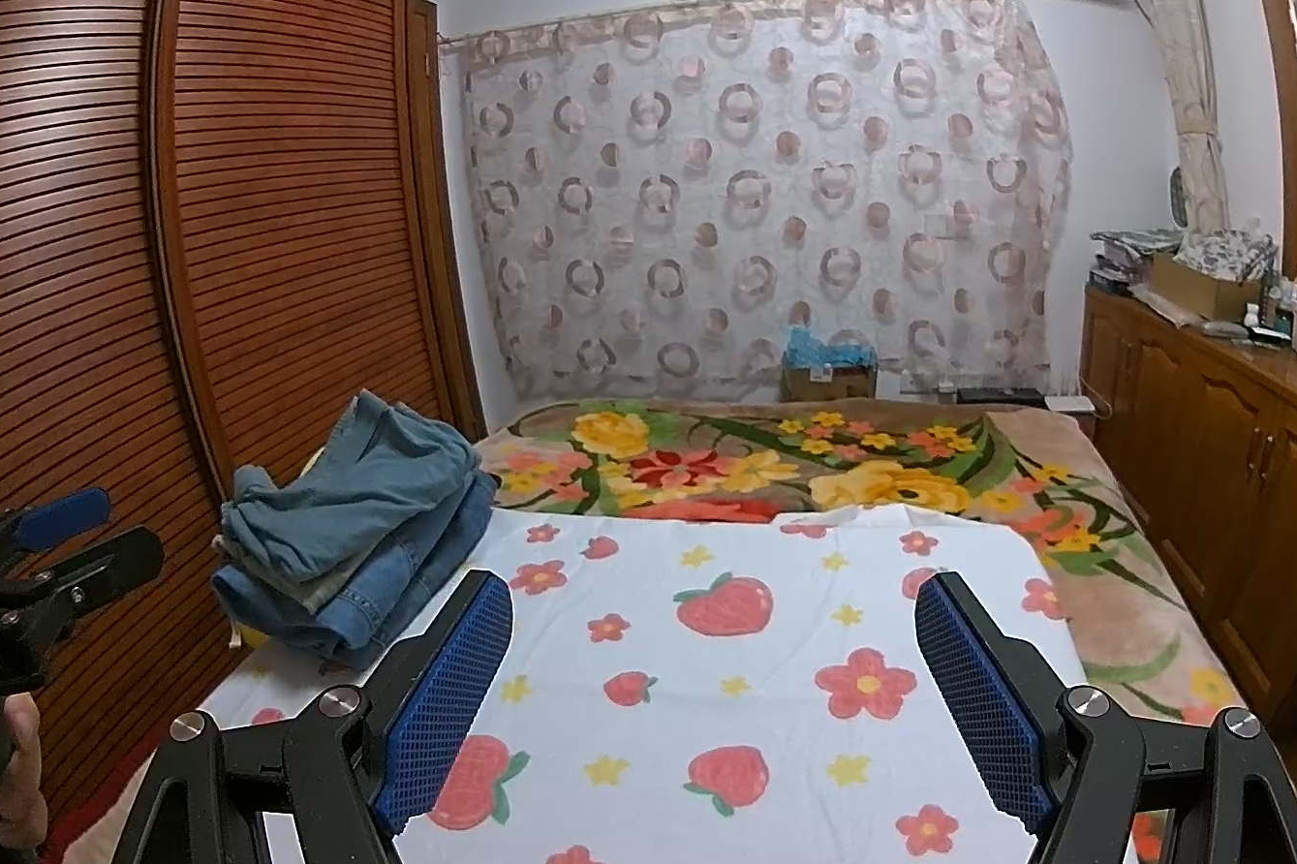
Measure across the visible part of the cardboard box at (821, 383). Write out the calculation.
Actual span ≈ 32.8 cm
Endpoints: (782, 384), (875, 383)
Span in the image = √((875 − 782)² + (384 − 383)²) = 93 px
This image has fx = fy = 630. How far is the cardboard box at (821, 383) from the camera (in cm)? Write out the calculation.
Depth = focal length × actual span / span in the image = 630 × 32.8 / 93 = 222.2 cm
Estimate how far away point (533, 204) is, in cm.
228.4
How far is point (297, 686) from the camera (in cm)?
43.8
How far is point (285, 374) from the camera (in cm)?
93.1
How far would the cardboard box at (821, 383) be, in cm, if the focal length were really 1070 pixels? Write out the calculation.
Depth = focal length × actual span / span in the image = 1070 × 32.8 / 93 = 377.4 cm
